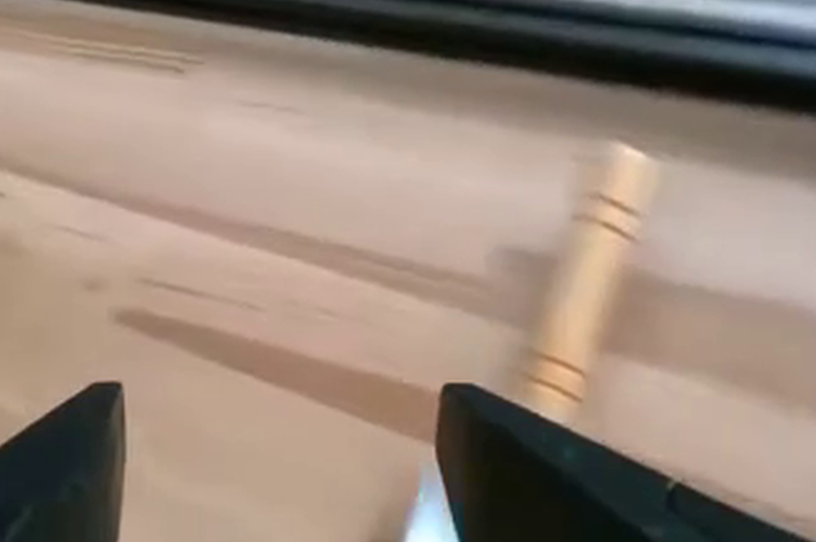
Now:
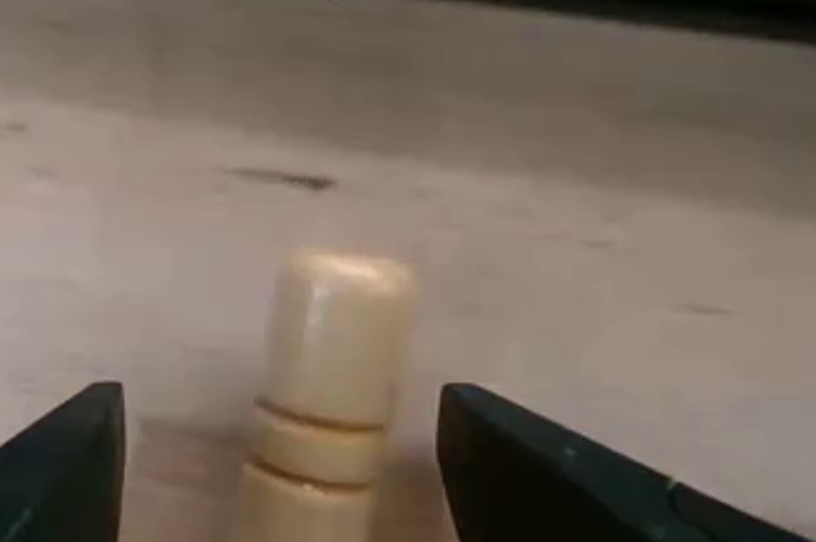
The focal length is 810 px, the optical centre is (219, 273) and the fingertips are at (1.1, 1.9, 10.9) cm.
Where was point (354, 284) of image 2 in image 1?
[636, 158]
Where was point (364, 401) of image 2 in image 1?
[641, 209]
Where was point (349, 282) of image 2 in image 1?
[634, 157]
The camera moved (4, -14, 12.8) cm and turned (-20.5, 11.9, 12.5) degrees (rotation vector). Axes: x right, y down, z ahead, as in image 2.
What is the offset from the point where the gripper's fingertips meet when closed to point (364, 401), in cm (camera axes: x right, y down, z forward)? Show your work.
Same point in image 1: (641, 209)
Lens distortion: small
With the camera's turn undone = (641, 209) rotated by (20.5, -11.9, -12.5) degrees = (424, -163)
Disparity in y = -163 - 401 = -564 px
Pixels from centre = -163 - 273 = -436 px
Depth = (focal length * move down - pixels from centre * move ahead) / disparity = (810 * (-14) - (-436) * 12.8) / (-564) = (-11340 - (-5580.8)) / (-564) = -5759.2 / (-564) = 10.2 cm
Right of the camera = (x - centre x) * depth / focal length = (364 - 219) * 10.2 / 810 = 1.8 cm
Down from the camera = (y - centre y) * depth / focal length = (401 - 273) * 10.2 / 810 = 1.6 cm
Offset = (right, down, depth) - fingertips = (1.8, 1.6, 10.2) - (1.1, 1.9, 10.9) = (0.7, -0.3, -0.7) cm
If I closed now, would that point be between the fingertips? yes
